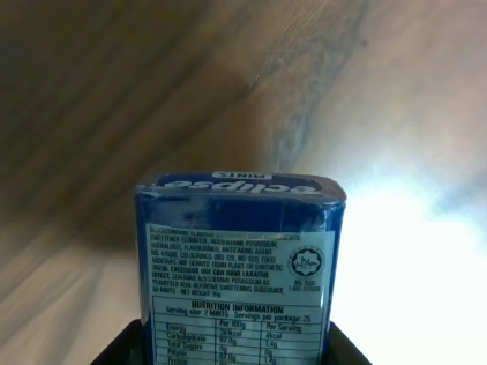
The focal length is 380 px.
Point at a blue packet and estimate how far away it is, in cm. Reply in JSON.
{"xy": [238, 229], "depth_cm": 6.6}
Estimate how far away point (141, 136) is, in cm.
11.3
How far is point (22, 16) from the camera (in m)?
0.104
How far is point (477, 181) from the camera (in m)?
0.110
